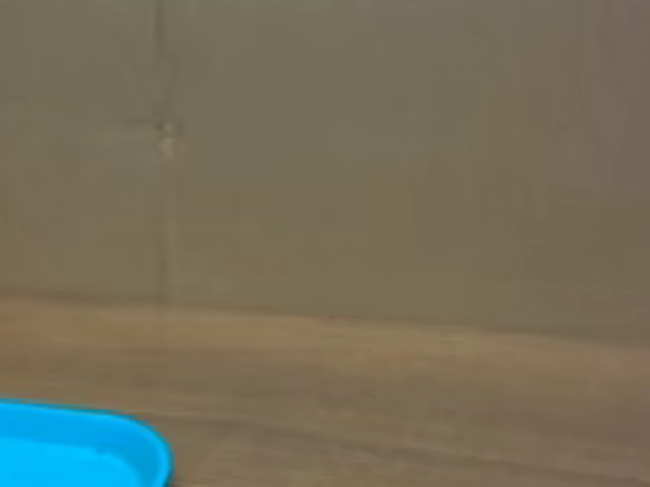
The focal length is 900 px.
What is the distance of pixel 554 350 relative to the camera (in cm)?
60.3

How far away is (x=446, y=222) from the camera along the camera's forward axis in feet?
1.981

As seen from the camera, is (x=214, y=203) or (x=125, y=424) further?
(x=214, y=203)

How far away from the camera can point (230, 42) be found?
1.912 ft

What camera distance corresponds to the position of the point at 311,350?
583 millimetres

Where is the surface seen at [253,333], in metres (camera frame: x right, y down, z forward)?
(-0.048, 0.060, 0.601)

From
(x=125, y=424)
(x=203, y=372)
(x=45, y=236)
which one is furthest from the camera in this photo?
(x=45, y=236)

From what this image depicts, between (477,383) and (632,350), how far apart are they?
11.2 centimetres

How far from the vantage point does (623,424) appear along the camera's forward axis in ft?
1.710

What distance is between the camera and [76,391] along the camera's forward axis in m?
0.511

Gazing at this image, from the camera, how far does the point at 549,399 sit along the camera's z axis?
1.770 ft

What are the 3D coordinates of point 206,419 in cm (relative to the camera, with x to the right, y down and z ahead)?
(-6.5, 9.7, 49.3)

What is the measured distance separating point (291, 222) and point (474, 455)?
8.11 inches

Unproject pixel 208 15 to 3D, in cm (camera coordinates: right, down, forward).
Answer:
(-7.4, -14.4, 57.9)

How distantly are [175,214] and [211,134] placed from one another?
2.42 inches

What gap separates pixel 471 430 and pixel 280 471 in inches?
4.40

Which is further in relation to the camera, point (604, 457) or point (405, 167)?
point (405, 167)

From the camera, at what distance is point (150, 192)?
61.8 centimetres

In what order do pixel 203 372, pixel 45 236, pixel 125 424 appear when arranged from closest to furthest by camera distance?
pixel 125 424 → pixel 203 372 → pixel 45 236

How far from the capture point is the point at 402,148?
1.944ft

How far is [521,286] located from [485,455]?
0.160 m

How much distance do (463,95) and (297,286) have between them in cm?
15.9
